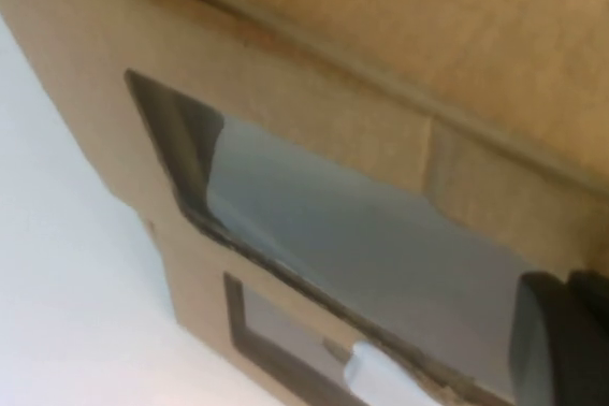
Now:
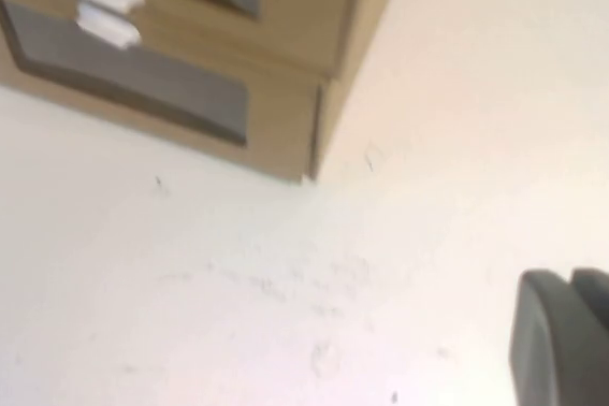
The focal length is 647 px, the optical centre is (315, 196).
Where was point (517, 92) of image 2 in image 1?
out of view
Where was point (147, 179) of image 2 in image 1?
out of view
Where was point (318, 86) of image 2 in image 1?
out of view
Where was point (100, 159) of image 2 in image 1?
out of view
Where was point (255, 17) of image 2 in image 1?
out of view
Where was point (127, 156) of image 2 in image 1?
out of view
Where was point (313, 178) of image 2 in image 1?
out of view
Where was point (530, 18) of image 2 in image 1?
out of view
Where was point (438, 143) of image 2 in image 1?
out of view
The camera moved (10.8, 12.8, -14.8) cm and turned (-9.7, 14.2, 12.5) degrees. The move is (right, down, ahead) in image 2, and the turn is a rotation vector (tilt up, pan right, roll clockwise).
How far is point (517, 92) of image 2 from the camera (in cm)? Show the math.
Match in image 1: out of view, so can't triangulate
Estimated depth ≈ 57.6 cm
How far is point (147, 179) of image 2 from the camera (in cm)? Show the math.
Match in image 1: out of view, so can't triangulate
Estimated depth ≈ 52.2 cm
